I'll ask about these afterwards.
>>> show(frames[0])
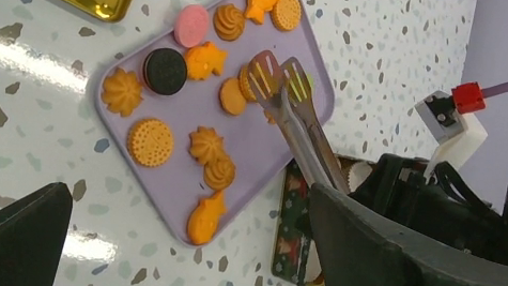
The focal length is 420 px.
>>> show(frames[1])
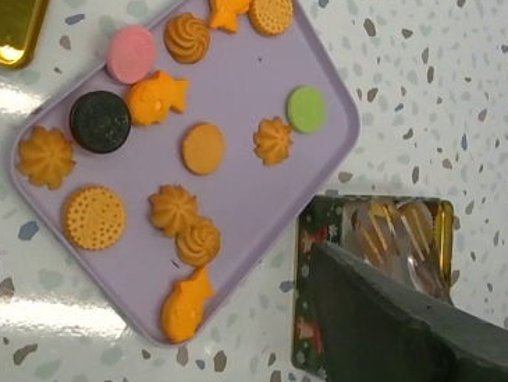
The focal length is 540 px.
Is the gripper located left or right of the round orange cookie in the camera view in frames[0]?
right
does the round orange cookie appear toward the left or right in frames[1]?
left
